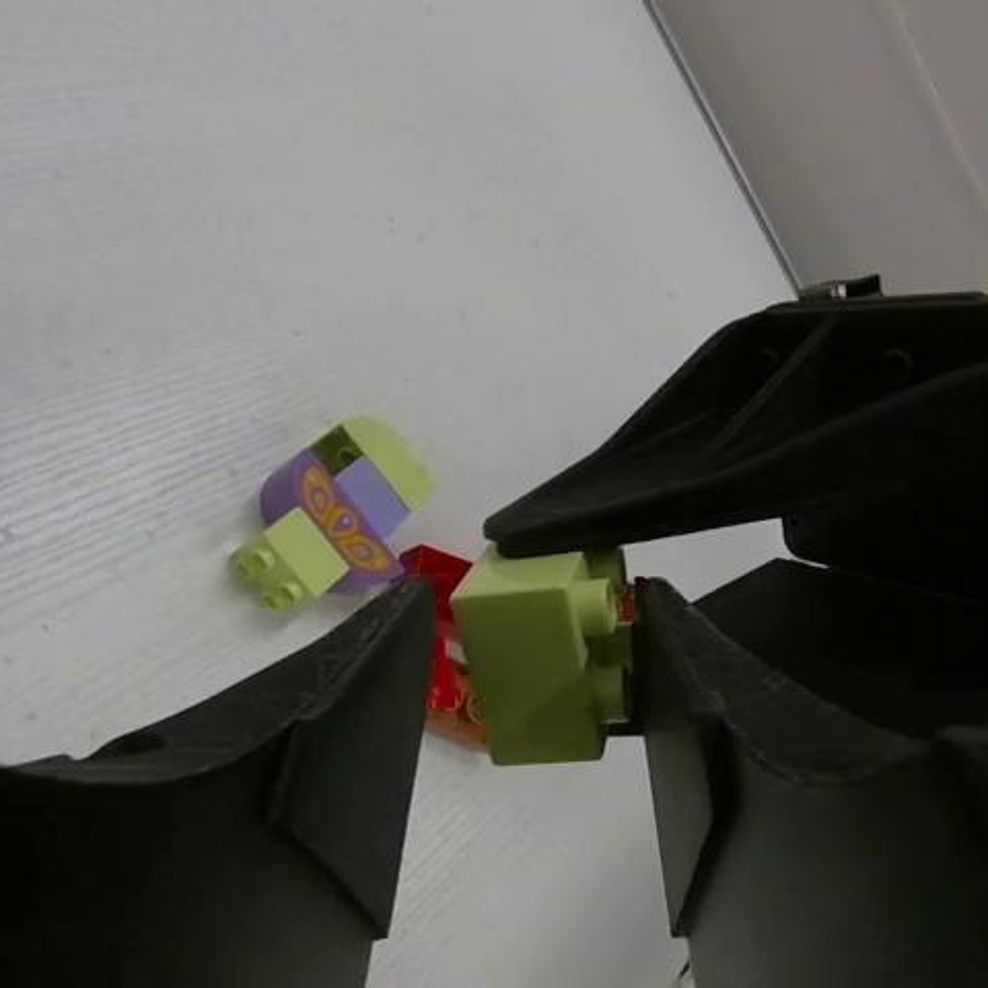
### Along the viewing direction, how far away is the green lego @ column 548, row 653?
12.6 centimetres.

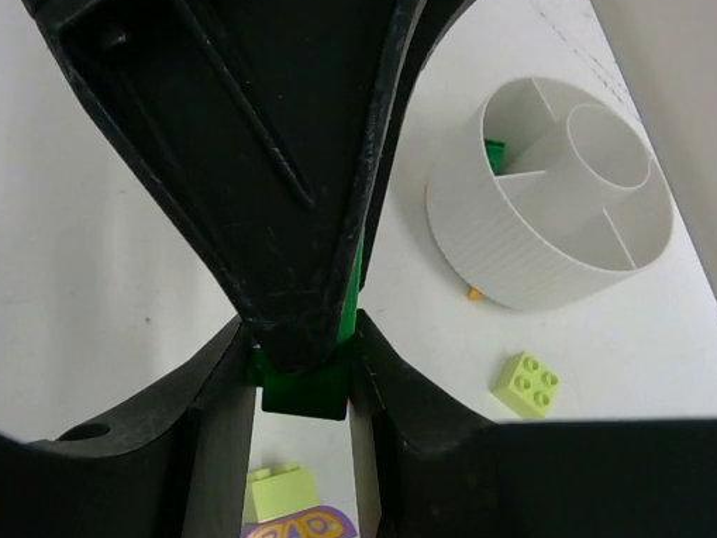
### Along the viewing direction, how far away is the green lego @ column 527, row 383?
36.1 centimetres.

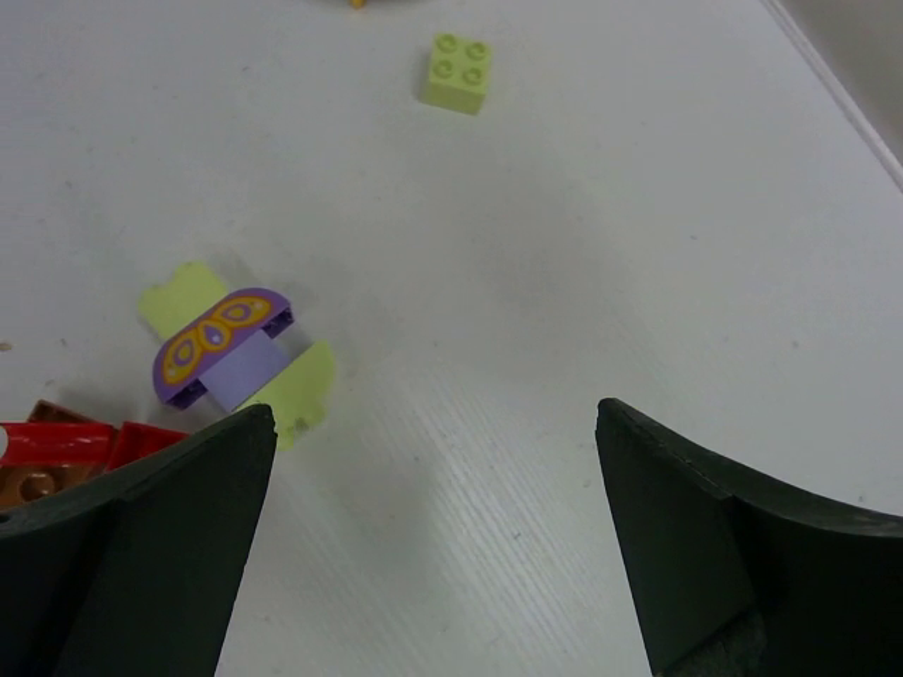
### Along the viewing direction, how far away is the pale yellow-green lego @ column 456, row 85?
29.0 centimetres.

